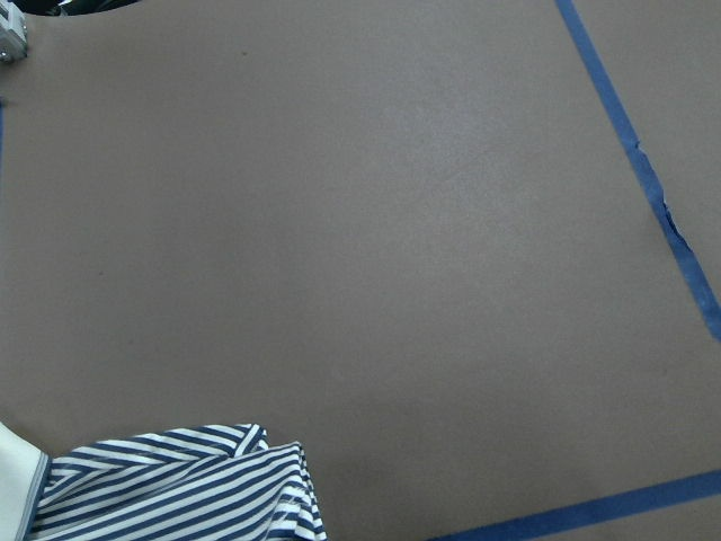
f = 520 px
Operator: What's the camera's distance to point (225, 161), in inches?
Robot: 13.2 inches
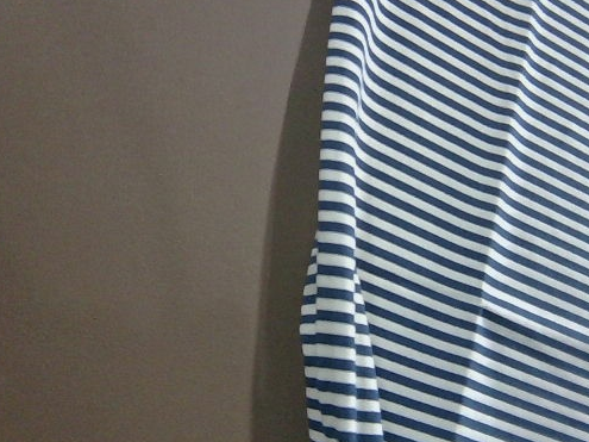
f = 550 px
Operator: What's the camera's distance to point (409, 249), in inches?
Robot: 7.9 inches
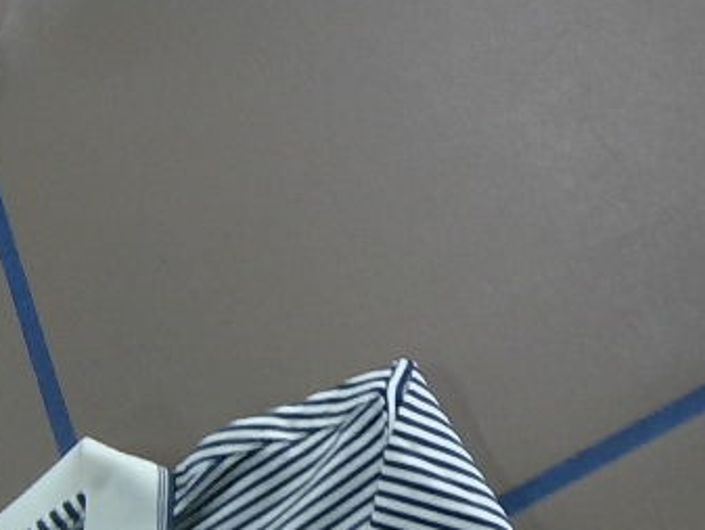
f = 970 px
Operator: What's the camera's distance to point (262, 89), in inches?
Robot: 19.3 inches
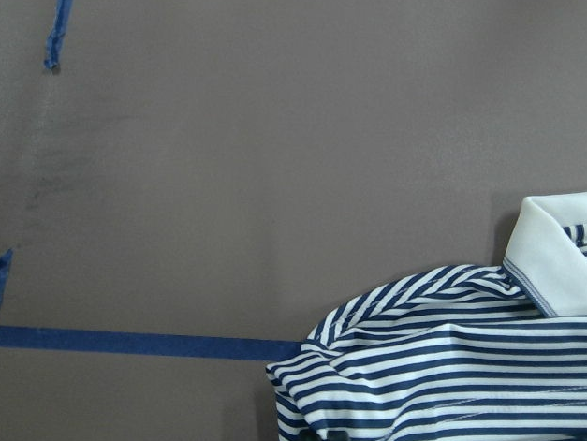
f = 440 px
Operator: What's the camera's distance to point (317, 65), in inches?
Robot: 10.3 inches
